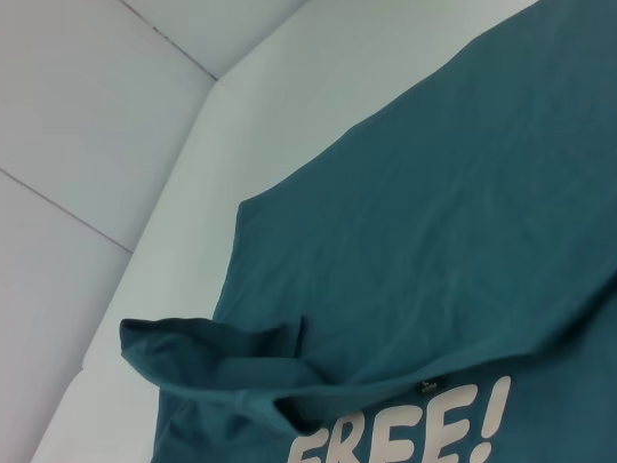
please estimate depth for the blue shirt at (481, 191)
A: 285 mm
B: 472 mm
B: 472 mm

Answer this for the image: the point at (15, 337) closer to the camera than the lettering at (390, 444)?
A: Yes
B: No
B: No

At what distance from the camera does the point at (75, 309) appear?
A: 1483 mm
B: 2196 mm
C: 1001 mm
C: 1001 mm

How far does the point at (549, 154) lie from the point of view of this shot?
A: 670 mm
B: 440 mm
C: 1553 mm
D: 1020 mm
B: 440 mm

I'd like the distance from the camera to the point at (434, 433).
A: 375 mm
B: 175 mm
A: 375 mm

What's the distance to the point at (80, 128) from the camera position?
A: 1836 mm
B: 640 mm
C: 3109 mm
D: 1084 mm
D: 1084 mm

